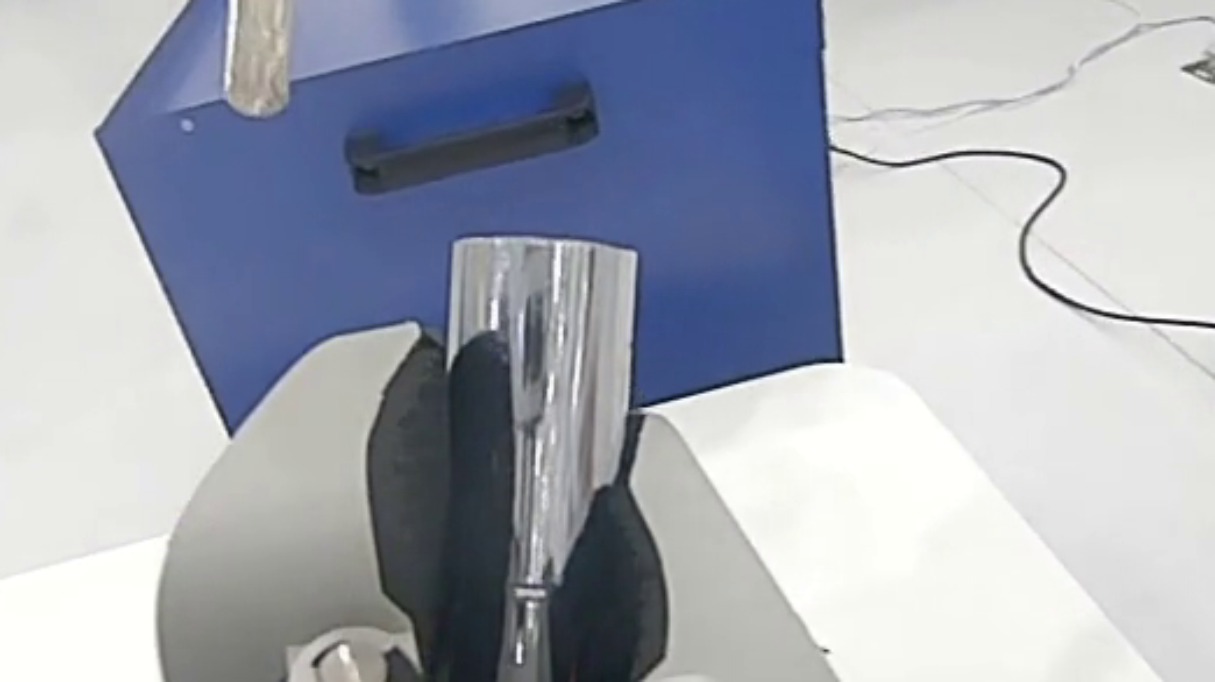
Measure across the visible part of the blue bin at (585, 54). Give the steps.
Real span ≈ 40.6 cm
Edges: (106, 154), (824, 111)
Apparent span = sqrt((824 - 106)^2 + (154 - 111)^2) = 719 px
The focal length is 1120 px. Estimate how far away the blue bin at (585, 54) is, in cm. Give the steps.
Depth = focal length * real span / apparent span = 1120 * 40.6 / 719 = 63.2 cm
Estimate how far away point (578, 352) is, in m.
0.121
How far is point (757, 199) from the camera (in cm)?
65.9
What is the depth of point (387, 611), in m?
0.098
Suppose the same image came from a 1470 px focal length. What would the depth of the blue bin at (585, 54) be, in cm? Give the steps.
Depth = focal length * real span / apparent span = 1470 * 40.6 / 719 = 83.0 cm
